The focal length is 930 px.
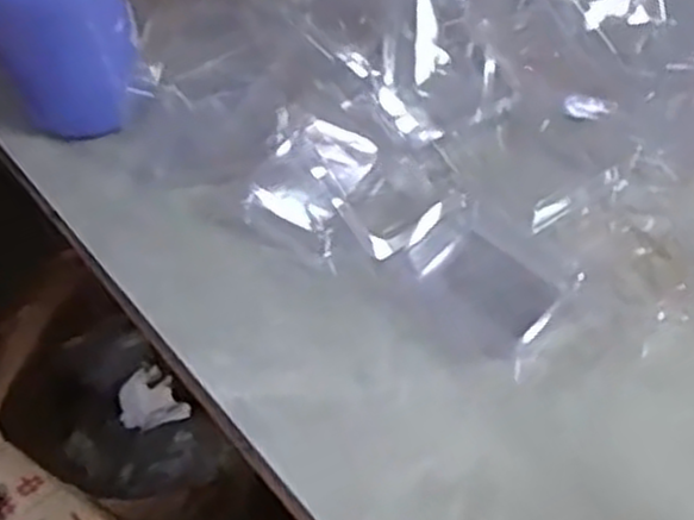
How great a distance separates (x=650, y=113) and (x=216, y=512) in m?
0.46

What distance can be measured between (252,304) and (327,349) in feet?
0.16

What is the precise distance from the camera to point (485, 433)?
1.483 feet

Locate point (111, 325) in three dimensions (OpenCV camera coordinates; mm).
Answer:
(-208, 57, 849)

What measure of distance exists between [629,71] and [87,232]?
0.33 metres

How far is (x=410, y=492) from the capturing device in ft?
1.44

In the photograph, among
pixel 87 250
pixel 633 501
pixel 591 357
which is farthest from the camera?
pixel 87 250

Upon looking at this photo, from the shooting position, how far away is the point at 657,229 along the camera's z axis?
50.1cm

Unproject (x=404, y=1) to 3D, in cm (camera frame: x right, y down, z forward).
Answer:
(3.3, -14.9, 53.0)

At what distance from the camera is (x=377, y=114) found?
21.16 inches

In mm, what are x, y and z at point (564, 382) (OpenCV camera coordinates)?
(109, 62, 463)

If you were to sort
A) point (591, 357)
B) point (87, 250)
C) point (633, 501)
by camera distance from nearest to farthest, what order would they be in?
point (633, 501) < point (591, 357) < point (87, 250)

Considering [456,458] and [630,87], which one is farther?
[630,87]

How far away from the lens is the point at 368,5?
21.36 inches

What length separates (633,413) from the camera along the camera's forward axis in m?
0.45

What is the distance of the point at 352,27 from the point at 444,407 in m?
0.23

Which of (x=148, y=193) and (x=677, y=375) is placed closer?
(x=677, y=375)

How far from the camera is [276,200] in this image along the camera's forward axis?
0.54 m

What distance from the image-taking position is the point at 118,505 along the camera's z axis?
0.73 meters

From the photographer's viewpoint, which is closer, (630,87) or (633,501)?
(633,501)

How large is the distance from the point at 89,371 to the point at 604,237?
518mm

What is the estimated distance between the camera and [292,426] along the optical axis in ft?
1.51

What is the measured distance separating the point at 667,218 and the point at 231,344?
0.807 feet
